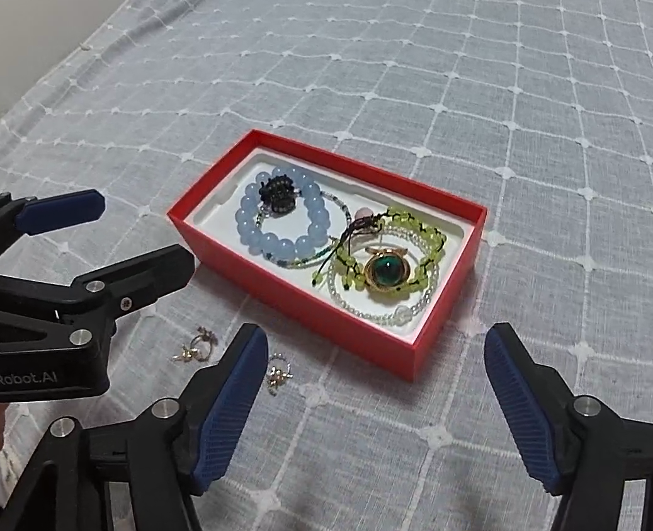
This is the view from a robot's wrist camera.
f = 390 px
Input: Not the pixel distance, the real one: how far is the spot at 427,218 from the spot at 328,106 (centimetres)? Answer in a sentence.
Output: The distance from the spot at 427,218 to the spot at 328,106 is 21 centimeters.
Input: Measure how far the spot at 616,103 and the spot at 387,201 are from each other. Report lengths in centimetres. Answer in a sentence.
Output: The spot at 616,103 and the spot at 387,201 sit about 33 centimeters from each other.
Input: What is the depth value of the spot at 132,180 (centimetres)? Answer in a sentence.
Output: The distance from the camera to the spot at 132,180 is 35 centimeters.
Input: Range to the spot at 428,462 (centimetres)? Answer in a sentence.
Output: From the lens, the spot at 428,462 is about 18 centimeters away.
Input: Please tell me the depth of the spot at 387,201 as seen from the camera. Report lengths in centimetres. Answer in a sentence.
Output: Measured from the camera, the spot at 387,201 is 23 centimeters away.
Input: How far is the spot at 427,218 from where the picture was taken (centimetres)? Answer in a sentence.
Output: The camera sees the spot at 427,218 at a depth of 22 centimeters.
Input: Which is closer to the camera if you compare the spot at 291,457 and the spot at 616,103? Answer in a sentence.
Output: In the depth comparison of the spot at 291,457 and the spot at 616,103, the closer one is the spot at 291,457.
